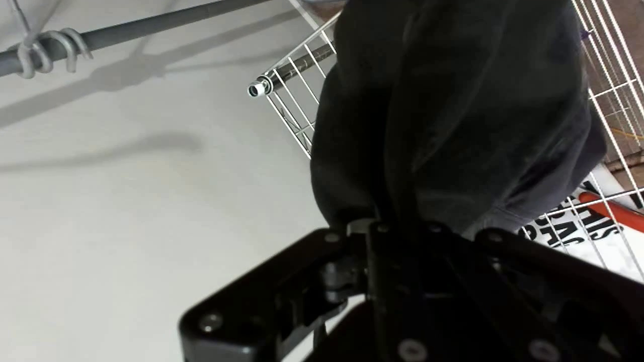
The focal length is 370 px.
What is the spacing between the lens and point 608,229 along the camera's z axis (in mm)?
680

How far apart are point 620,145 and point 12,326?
3.238ft

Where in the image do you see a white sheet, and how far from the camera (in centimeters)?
[619,258], 72.1 centimeters

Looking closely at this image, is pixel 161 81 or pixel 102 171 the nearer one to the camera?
pixel 102 171

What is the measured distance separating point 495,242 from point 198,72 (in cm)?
90.4

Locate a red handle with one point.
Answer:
(619,214)

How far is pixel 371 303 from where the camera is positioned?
0.295 ft

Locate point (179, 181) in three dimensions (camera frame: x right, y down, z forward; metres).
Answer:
(-0.287, -0.001, 0.730)

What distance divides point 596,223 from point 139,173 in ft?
2.789

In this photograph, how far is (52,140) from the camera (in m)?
0.614

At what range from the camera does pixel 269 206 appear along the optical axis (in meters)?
0.847

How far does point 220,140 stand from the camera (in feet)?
2.766

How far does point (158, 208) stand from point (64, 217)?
14.4 cm

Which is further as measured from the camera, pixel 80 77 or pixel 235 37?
pixel 235 37

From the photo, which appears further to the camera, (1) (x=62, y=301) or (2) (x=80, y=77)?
(2) (x=80, y=77)

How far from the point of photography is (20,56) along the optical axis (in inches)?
19.26

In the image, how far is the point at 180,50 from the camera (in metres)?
0.891

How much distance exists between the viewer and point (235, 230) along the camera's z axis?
762 mm

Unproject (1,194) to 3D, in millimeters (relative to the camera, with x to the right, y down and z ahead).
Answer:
(-470, 19, 537)
